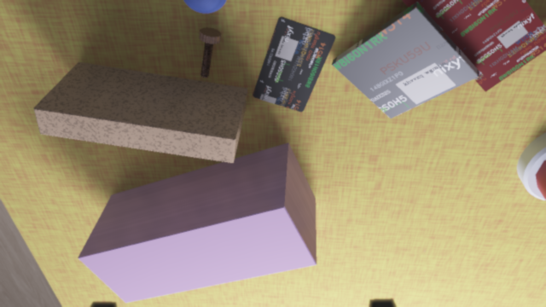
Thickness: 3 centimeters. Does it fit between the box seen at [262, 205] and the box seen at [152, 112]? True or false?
true
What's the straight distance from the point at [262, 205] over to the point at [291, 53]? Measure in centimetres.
~14 centimeters
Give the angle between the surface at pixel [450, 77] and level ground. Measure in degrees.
~19 degrees
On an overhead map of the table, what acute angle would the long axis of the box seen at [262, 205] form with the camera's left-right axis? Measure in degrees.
~23 degrees
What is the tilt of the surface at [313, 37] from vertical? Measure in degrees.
~90 degrees
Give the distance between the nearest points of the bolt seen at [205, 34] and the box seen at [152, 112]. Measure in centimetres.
~1 centimeter
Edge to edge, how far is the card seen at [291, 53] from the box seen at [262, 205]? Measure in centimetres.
~4 centimeters
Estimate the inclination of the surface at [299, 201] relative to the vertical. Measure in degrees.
~0 degrees
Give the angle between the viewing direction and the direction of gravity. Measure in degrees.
~38 degrees
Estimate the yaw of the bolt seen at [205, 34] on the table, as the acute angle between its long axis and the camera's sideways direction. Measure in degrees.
~77 degrees
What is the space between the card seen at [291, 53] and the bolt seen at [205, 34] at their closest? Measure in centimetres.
~4 centimeters
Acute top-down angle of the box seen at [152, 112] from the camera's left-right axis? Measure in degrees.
~8 degrees
